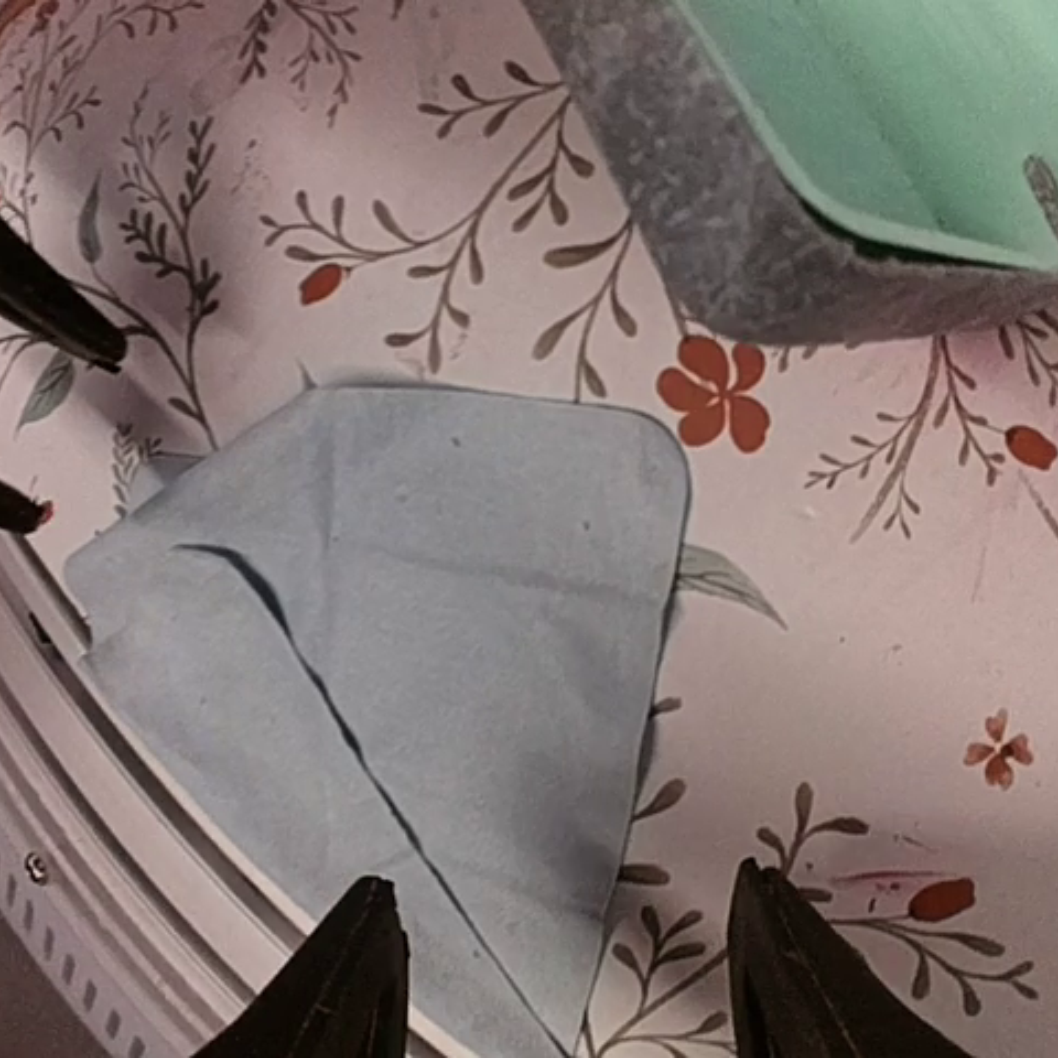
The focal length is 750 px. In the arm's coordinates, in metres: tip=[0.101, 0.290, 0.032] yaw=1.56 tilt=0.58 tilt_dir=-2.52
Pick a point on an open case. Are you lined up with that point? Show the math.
Open case: at (884, 155)
Going straight down, the gripper lands at: (616, 847)
Error right in the picture ≈ 0.047 m
Error up in the picture ≈ 0.106 m
Picture right, in the arm's axes = (cos(yaw), sin(yaw)) = (cos(1.56), sin(1.56)) = (0.011, 1.000)
Picture up, in the arm's axes = (-sin(yaw), cos(yaw)) = (-1.000, 0.011)
Move = error right * picture right + error up * picture up = 0.047 * (0.011, 1.000) + 0.106 * (-1.000, 0.011) = (-0.105, 0.048) m
Goal = tip + move = (0.101, 0.290) + (-0.105, 0.048) = (-0.004, 0.338) m
Length of the move = sqrt((-0.105)^2 + 0.048^2) = 0.115 m
Lined up (within 0.02 m)? 0.115 >= 0.02, so no
